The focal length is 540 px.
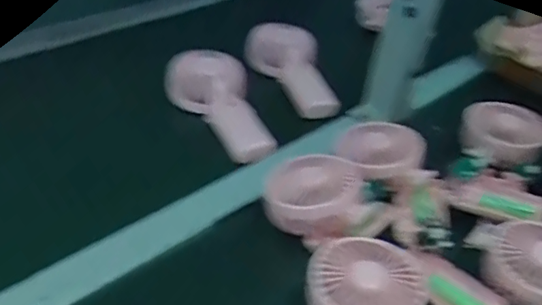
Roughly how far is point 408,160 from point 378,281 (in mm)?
172

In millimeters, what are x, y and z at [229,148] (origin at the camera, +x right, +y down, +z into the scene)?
(-46, -4, 593)

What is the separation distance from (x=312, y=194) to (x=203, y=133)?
8.01 inches

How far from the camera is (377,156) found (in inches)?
23.05

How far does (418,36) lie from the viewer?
0.585 meters

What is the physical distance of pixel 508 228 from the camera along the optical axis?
49.7 cm

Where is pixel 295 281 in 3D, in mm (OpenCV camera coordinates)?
(21, 112, 470)

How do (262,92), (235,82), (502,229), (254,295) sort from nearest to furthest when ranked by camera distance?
(254,295), (502,229), (235,82), (262,92)

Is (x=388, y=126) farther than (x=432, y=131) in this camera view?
No

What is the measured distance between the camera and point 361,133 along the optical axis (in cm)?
59.9

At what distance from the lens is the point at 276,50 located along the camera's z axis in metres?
0.710

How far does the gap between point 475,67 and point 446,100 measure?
15.3 cm

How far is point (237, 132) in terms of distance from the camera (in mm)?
589

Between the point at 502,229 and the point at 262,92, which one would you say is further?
the point at 262,92

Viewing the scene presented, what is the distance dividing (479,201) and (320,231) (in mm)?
172

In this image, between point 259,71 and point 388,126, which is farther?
point 259,71

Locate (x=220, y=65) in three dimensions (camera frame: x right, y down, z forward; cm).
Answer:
(-5.9, -10.2, 62.8)

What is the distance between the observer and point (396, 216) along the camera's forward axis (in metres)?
0.532

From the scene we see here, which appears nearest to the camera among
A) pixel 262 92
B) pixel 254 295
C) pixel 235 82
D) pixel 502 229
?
pixel 254 295

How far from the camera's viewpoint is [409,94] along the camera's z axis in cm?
65.1

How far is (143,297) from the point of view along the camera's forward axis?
0.430 meters

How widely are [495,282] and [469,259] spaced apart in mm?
28

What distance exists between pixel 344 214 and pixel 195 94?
0.249m
